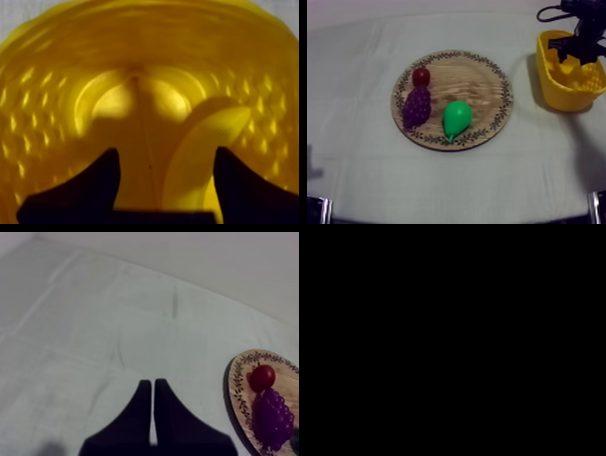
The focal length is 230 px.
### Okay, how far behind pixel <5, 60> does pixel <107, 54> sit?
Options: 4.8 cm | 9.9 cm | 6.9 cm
6.9 cm

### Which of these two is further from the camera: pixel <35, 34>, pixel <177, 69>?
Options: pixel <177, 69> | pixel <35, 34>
pixel <177, 69>

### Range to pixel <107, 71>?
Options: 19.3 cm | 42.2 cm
19.3 cm

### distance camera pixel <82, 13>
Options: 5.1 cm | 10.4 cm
10.4 cm

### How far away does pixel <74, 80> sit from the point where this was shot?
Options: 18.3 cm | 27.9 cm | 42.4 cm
18.3 cm

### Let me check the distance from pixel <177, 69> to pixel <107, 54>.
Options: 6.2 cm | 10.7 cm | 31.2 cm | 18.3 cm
6.2 cm

